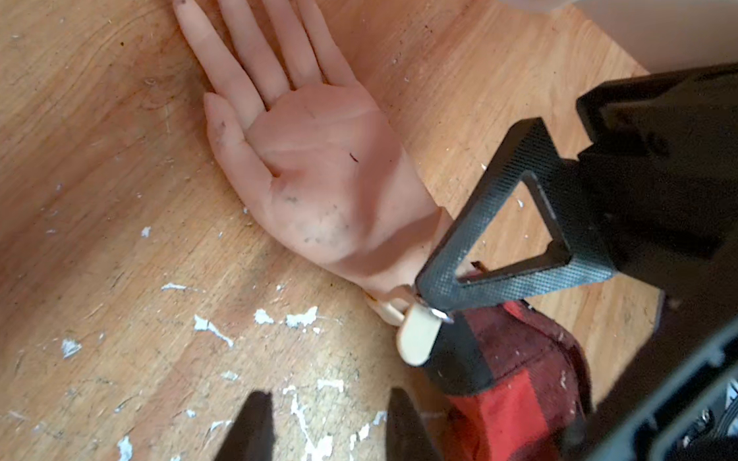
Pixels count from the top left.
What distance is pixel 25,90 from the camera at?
Around 17.3 centimetres
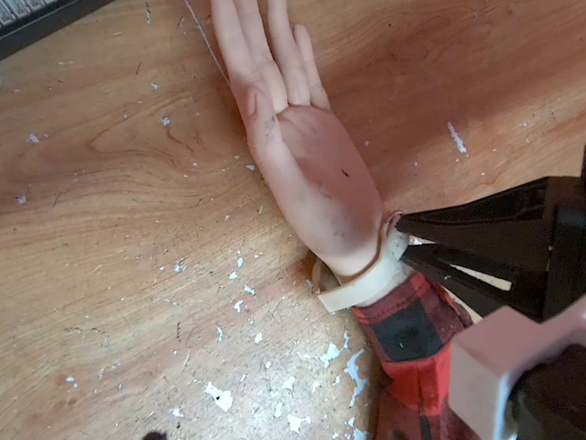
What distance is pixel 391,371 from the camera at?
Around 26.1 centimetres
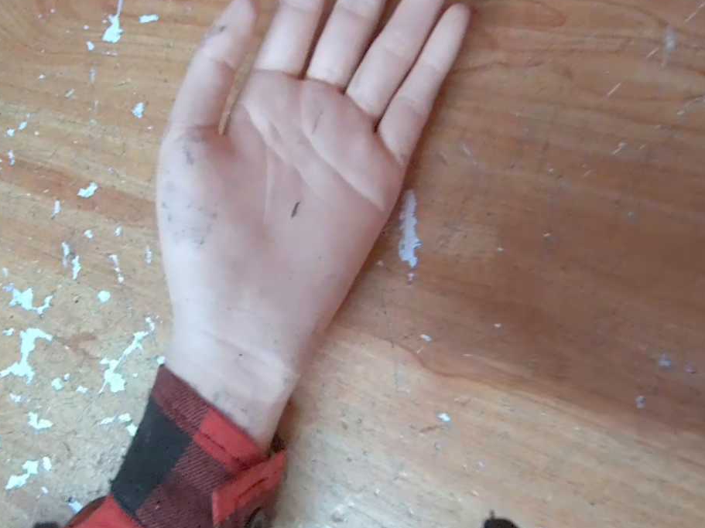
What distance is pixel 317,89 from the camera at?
Around 18.8 centimetres
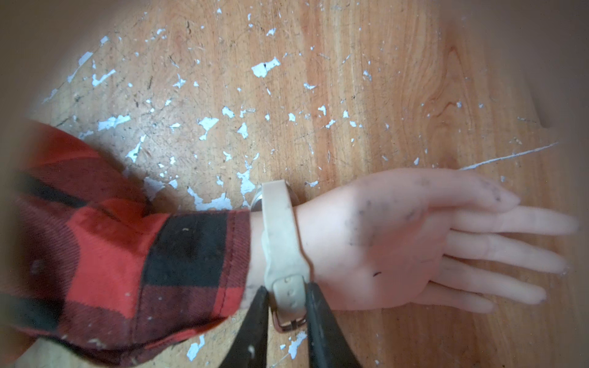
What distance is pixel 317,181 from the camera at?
Around 14.5 centimetres
